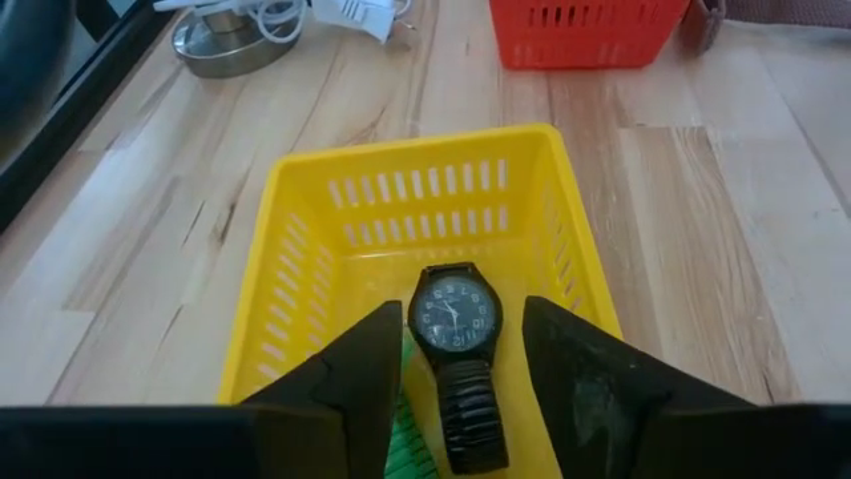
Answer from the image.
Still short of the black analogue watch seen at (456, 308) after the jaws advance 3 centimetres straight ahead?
yes
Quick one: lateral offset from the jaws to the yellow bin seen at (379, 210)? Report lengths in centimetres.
left by 3.2 centimetres
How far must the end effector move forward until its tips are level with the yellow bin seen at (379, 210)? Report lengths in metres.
0.087 metres
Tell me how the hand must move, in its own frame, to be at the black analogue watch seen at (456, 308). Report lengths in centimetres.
right by 0.1 centimetres, down by 2.5 centimetres, forward by 5.2 centimetres
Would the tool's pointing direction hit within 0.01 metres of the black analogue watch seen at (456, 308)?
no
